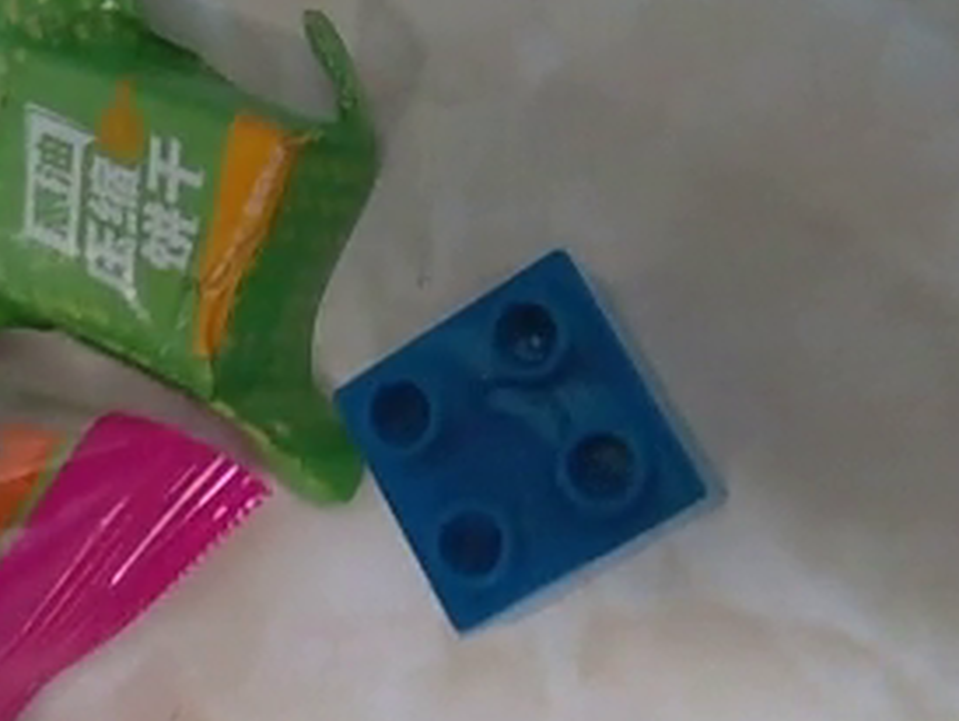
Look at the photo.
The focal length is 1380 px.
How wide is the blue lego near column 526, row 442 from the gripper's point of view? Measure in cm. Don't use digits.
three centimetres
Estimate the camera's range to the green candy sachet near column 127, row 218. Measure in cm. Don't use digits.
seventeen centimetres
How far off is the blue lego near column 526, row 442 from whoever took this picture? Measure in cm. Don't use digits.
fifteen centimetres
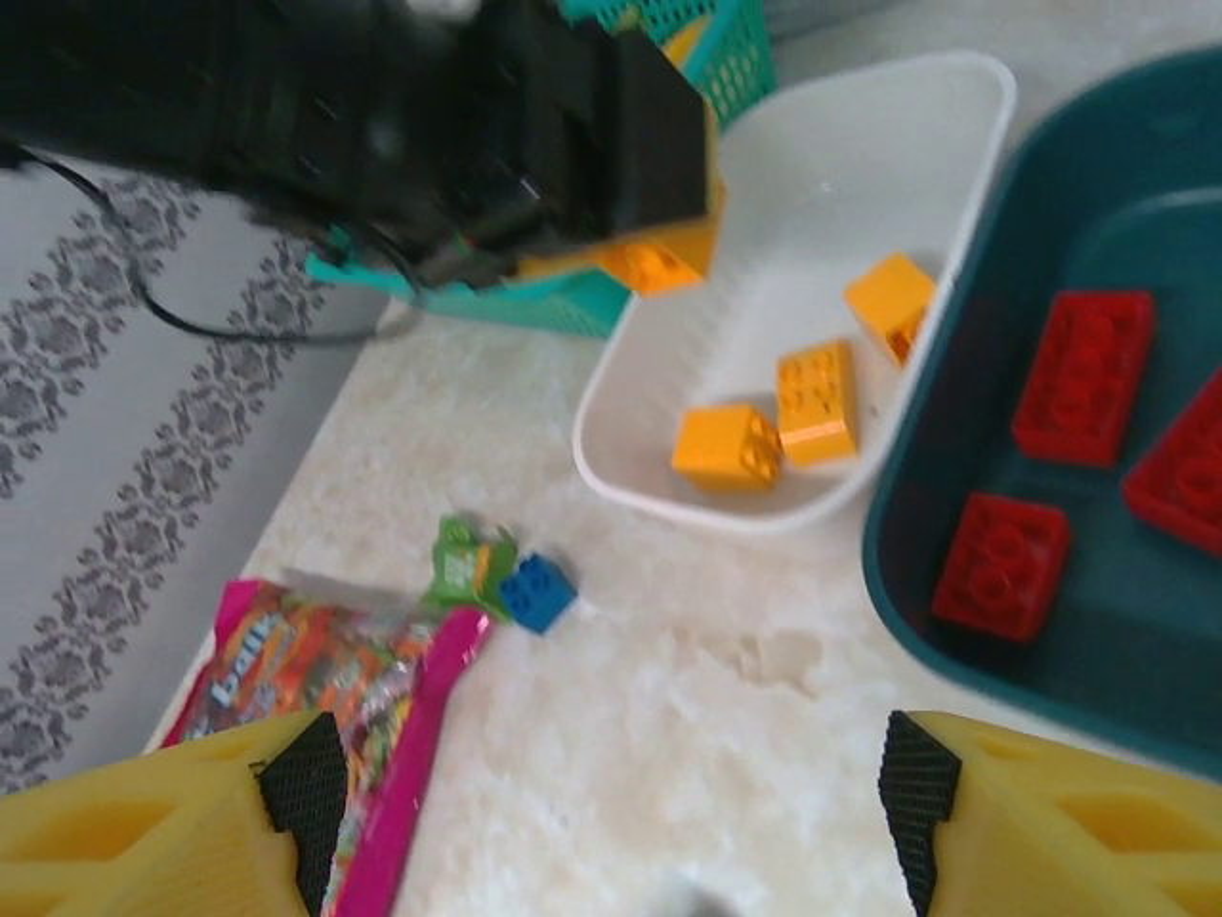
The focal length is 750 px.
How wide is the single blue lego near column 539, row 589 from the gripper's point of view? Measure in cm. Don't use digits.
four centimetres
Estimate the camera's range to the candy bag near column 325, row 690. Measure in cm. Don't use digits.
forty-four centimetres
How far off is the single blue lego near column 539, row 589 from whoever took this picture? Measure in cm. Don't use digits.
forty centimetres
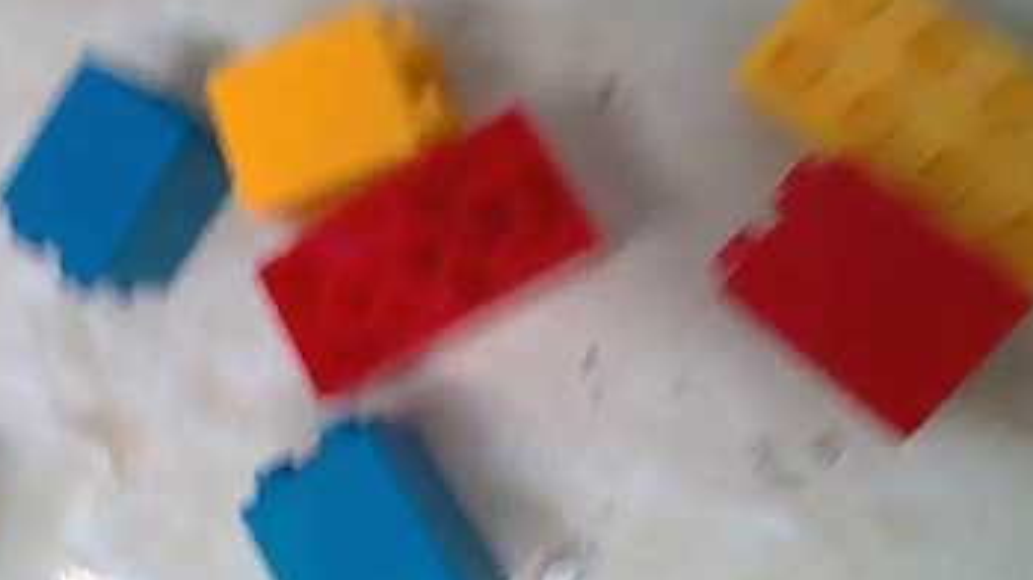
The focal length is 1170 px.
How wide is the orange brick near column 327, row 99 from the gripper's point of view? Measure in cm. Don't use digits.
five centimetres
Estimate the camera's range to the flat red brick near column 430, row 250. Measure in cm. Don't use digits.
twenty-three centimetres
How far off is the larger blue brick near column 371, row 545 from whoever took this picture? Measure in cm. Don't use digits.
twenty-one centimetres
